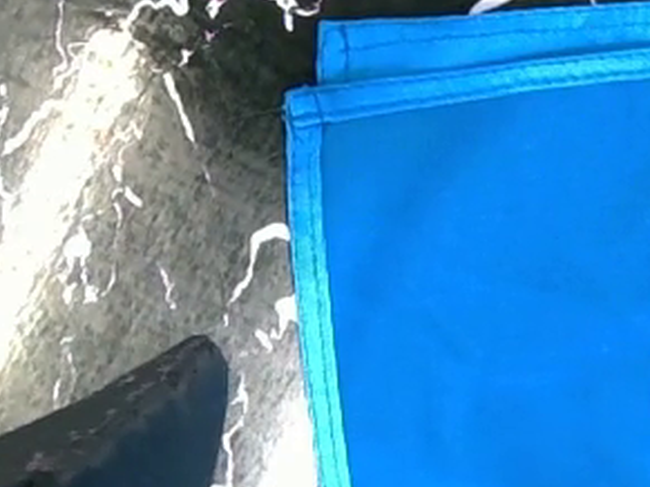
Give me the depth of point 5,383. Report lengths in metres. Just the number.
0.241
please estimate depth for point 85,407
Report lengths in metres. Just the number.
0.112
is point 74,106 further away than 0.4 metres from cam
no
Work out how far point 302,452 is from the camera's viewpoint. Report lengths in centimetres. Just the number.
25.3
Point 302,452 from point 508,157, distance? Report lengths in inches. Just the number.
4.0
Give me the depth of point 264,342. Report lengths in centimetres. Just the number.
24.2
